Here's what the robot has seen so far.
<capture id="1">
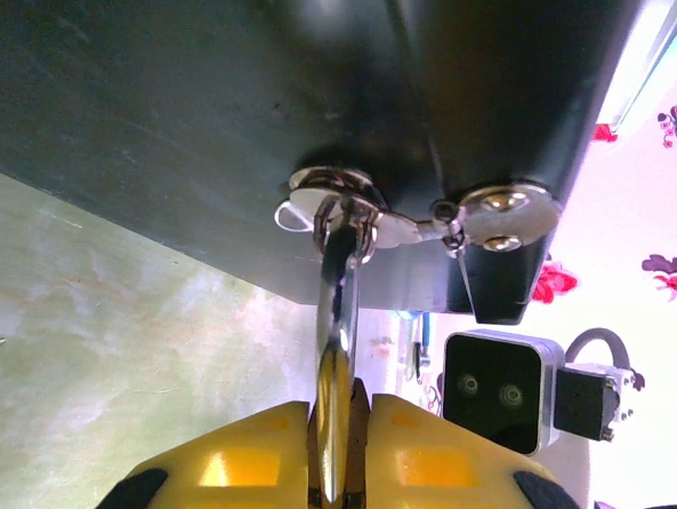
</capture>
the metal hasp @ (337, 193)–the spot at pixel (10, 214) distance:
0.06 m
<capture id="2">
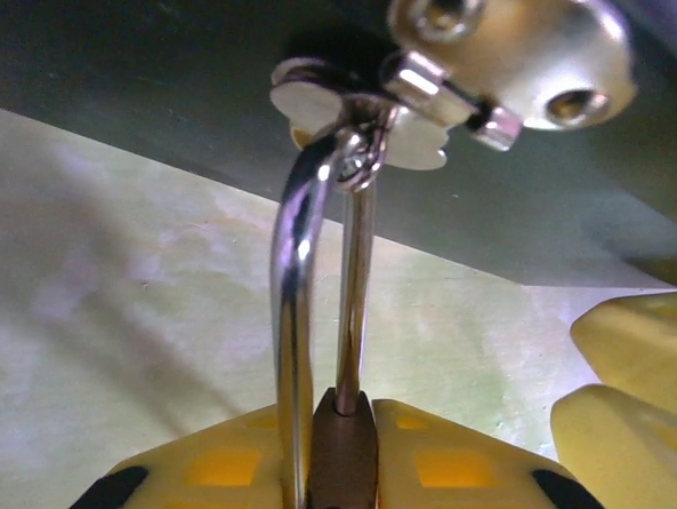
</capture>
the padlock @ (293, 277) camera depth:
0.04 m
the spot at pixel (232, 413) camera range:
0.10 m
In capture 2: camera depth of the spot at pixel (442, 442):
0.07 m
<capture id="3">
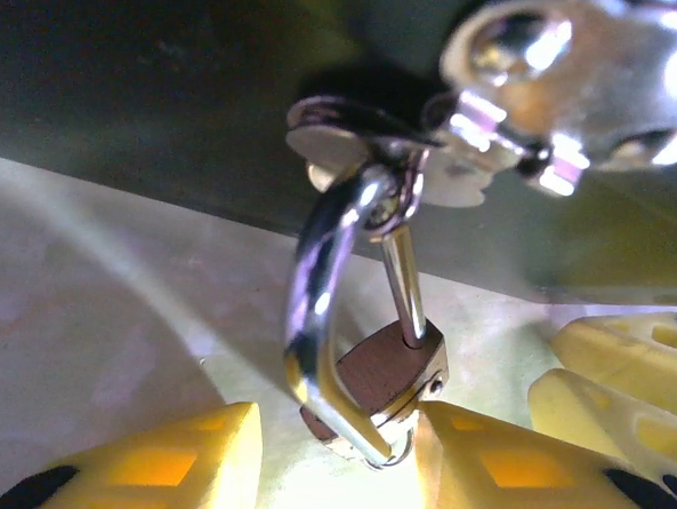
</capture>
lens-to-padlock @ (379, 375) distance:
0.09 m
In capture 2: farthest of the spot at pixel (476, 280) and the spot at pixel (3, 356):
the spot at pixel (476, 280)
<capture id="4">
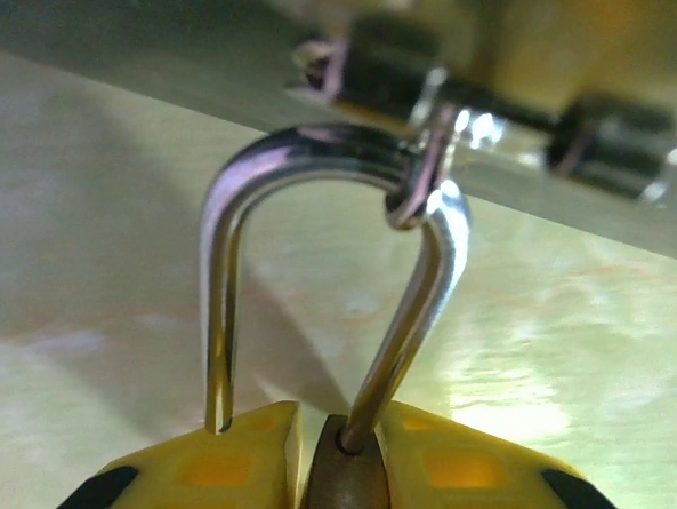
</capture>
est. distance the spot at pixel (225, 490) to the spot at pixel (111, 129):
0.07 m
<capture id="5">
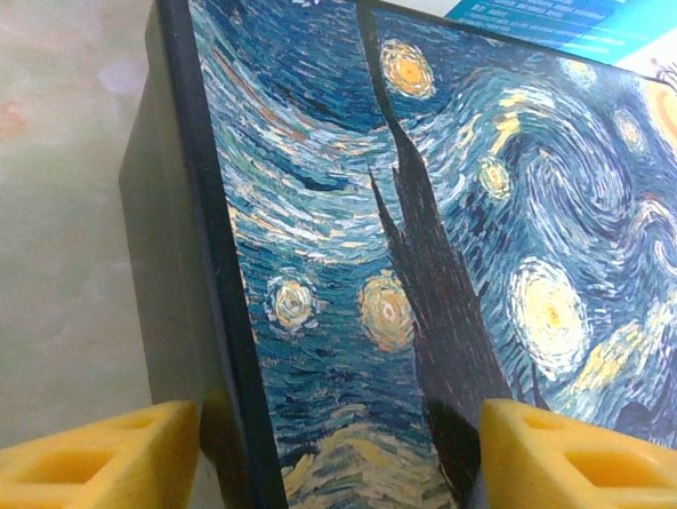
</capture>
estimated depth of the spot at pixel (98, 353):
0.13 m
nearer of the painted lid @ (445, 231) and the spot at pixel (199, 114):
the spot at pixel (199, 114)
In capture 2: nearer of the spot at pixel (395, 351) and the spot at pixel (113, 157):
the spot at pixel (113, 157)
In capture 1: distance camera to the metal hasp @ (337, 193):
0.07 m
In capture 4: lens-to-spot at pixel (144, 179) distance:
0.09 m
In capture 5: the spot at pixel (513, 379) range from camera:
0.10 m
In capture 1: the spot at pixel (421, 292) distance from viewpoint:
0.14 m
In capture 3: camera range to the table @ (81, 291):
0.08 m
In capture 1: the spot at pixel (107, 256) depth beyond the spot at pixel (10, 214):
0.02 m
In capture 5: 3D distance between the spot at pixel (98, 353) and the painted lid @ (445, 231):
0.11 m
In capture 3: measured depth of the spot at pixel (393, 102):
0.05 m
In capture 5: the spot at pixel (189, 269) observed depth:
0.08 m
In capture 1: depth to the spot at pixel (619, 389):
0.17 m
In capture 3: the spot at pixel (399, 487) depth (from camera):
0.11 m
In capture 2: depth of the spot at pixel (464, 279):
0.14 m
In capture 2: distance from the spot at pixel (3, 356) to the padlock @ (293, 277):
0.07 m
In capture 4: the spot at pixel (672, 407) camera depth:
0.10 m
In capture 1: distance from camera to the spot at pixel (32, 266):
0.09 m
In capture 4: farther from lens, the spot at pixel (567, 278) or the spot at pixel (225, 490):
the spot at pixel (567, 278)
